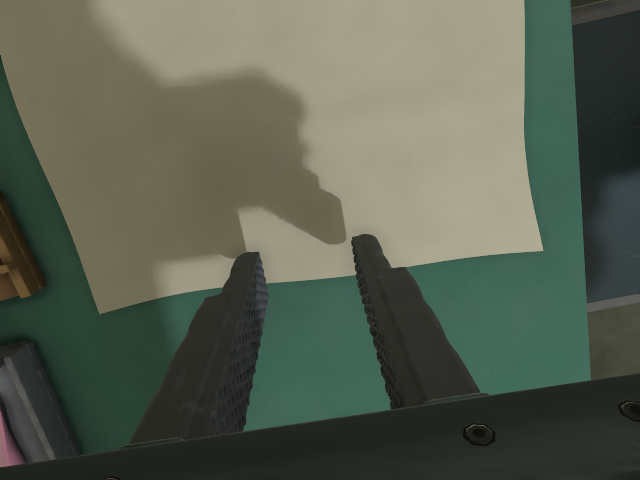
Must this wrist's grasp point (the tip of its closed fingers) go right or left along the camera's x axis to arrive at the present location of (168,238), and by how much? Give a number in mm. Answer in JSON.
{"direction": "left", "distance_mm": 78}

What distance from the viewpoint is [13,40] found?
21.3 cm

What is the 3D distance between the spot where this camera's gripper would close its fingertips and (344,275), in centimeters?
4.4

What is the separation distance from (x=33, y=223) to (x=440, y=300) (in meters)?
0.229

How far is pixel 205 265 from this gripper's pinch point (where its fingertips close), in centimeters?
7.0

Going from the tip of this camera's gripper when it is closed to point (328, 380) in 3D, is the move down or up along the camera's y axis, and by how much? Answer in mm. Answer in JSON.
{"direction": "down", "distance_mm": 72}

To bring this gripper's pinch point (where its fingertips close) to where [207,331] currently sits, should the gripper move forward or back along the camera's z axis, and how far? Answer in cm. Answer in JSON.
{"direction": "back", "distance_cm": 7.2}

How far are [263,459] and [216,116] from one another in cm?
18.7

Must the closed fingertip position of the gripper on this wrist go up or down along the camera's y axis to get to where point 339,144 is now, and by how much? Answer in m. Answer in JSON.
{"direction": "up", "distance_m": 0.062}

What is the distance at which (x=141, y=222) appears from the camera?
0.239m

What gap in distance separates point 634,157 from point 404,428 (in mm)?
892

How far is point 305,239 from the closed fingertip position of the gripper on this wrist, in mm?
36

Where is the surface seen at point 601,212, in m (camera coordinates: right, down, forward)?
(0.505, -0.049, 0.792)

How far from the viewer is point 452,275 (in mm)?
249

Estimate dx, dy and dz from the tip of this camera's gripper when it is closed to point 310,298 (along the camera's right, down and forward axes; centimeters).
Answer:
(0.0, 2.1, 4.4)

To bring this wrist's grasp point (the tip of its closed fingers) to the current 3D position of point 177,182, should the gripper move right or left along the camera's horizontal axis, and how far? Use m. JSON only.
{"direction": "left", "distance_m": 0.070}

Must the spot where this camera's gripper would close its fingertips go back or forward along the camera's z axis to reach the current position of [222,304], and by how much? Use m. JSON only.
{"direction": "back", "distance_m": 0.056}

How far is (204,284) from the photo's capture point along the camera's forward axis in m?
0.248

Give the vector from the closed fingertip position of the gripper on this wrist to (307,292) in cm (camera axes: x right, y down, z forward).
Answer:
(-0.2, 1.7, 4.3)

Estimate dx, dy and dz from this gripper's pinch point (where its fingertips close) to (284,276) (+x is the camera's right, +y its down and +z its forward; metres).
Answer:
(-0.015, 0.008, 0.039)
